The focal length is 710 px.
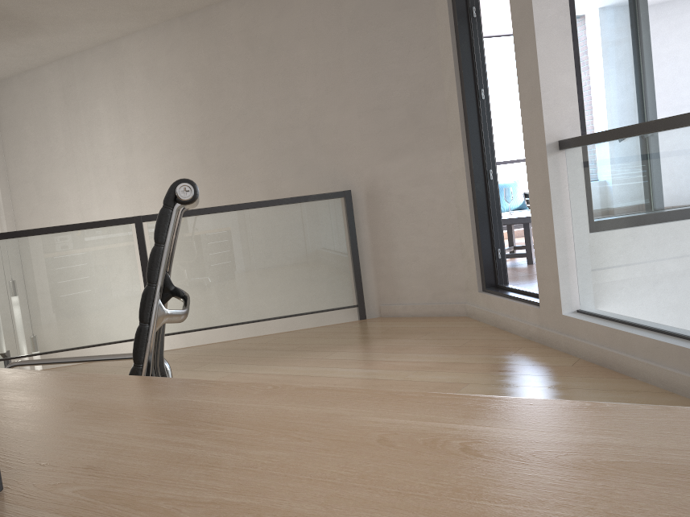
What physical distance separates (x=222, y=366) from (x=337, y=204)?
1648mm

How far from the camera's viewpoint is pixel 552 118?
145 inches

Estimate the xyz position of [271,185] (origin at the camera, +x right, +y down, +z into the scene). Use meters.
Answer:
(-0.61, -0.61, 5.95)

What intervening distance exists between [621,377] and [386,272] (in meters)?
2.47

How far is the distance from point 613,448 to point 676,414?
8 cm

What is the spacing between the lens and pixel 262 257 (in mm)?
5352

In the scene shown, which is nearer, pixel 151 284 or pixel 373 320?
pixel 151 284

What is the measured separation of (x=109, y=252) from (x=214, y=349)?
105cm

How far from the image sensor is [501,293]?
458cm

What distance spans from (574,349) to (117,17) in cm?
465

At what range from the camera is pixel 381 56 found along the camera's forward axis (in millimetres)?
5231

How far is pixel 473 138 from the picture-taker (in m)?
4.75

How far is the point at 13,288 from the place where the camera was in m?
5.01

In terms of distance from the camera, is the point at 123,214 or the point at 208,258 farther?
the point at 123,214

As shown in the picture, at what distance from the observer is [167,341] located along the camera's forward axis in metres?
6.92

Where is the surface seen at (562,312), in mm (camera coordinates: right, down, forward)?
(1137, 280, 3754)

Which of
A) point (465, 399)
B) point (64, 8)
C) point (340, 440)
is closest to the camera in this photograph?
point (340, 440)

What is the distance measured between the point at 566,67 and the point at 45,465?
3.58 m

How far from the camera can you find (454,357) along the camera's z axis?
3.95m

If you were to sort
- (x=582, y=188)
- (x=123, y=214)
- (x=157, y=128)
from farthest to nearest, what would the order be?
(x=123, y=214) > (x=157, y=128) > (x=582, y=188)

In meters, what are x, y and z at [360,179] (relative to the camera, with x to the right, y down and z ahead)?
(0.12, -0.61, 5.47)

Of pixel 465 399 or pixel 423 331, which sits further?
pixel 423 331

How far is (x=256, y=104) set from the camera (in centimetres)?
592
